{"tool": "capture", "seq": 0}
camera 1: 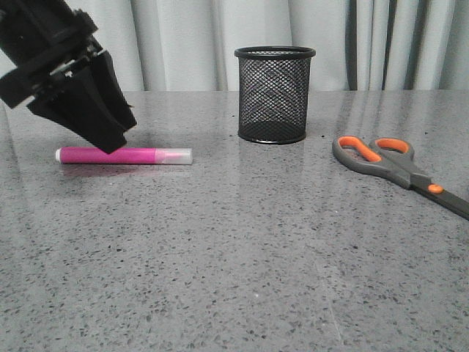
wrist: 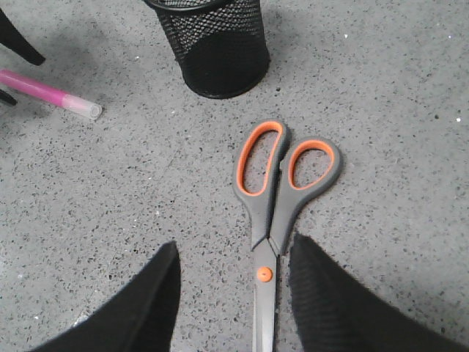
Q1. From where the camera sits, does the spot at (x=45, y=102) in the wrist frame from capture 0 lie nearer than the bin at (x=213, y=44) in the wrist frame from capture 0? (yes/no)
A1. No.

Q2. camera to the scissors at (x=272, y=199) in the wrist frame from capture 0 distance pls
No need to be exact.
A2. Approx. 26 cm.

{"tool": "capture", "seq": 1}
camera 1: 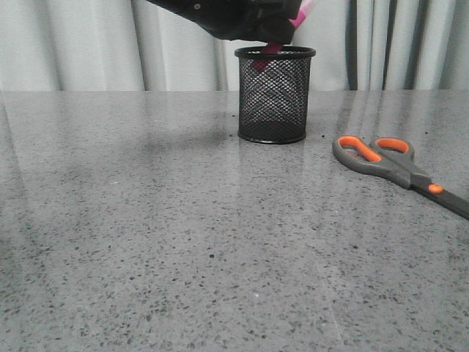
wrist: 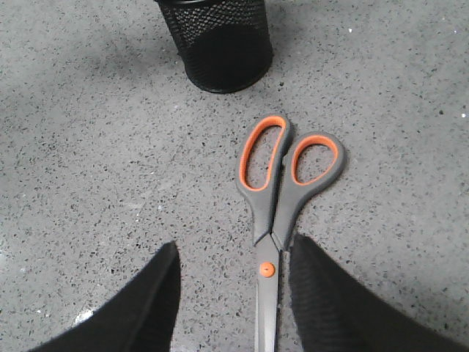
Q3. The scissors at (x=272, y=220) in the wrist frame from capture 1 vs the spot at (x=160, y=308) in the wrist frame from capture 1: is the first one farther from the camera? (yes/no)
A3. Yes.

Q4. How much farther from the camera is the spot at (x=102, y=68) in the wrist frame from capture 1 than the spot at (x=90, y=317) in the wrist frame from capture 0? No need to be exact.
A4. 28 cm.

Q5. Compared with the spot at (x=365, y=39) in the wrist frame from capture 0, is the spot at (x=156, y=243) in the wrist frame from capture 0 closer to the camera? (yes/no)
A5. Yes.

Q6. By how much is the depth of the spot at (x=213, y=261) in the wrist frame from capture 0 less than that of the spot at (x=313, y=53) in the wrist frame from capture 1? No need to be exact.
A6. 7 cm.

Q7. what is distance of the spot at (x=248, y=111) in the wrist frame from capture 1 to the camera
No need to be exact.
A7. Approx. 31 cm.

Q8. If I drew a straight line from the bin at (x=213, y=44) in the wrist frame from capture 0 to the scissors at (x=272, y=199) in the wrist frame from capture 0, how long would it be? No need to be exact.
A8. Approx. 13 cm.

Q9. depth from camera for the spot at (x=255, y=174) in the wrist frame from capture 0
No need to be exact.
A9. Approx. 28 cm.

